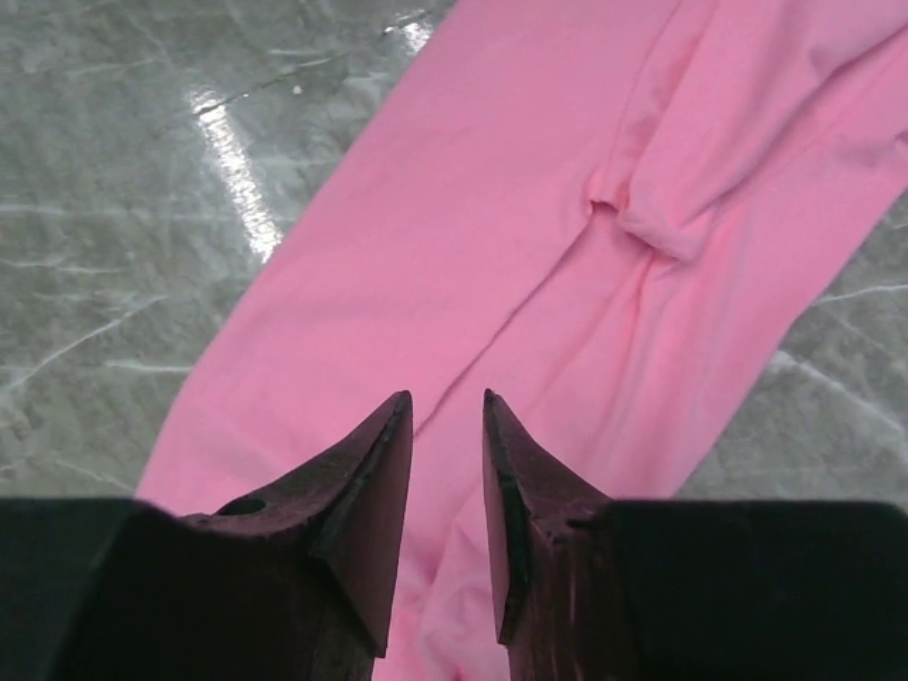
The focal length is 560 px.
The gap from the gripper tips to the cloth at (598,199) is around 0.174 metres.
